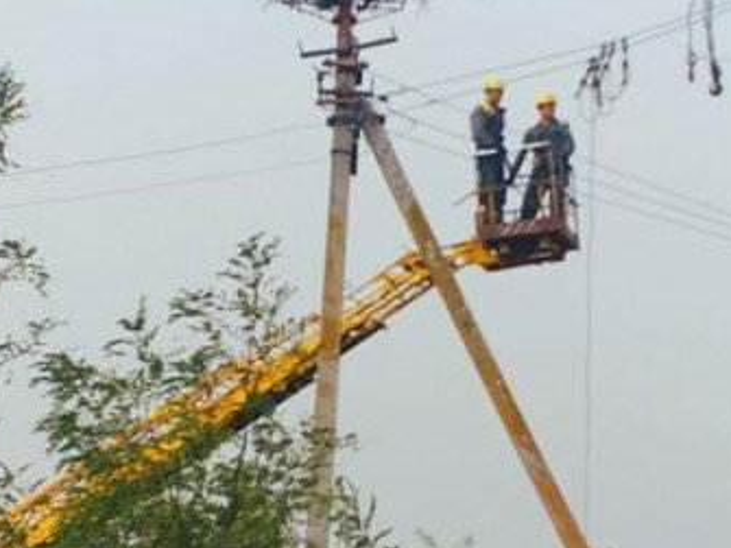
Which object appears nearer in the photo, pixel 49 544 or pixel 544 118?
pixel 49 544

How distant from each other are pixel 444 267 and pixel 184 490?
6.18 meters

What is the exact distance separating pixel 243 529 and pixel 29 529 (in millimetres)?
1680

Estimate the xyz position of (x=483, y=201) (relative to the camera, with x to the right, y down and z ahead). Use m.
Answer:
(1.37, -0.84, 17.27)

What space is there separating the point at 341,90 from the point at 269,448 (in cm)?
655

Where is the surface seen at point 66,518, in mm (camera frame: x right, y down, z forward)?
(-2112, 1724, 10599)

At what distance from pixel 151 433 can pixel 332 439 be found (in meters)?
1.77

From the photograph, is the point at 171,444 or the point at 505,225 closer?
the point at 171,444

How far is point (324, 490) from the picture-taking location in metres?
11.5

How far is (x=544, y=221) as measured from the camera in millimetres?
16779

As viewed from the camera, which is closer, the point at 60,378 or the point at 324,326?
the point at 60,378

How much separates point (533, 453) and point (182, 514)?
6.08 metres

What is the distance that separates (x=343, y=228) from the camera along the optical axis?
1620 cm

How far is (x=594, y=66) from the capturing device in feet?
55.6

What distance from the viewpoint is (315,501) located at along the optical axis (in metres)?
11.3

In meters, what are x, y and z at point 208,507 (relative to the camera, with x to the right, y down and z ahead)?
(-1.10, 1.63, 10.51)

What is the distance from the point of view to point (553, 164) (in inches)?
659

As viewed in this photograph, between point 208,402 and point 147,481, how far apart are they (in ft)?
2.33

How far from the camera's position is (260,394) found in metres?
10.9

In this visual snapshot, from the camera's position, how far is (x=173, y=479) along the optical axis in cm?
1038

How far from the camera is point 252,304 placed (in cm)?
1077
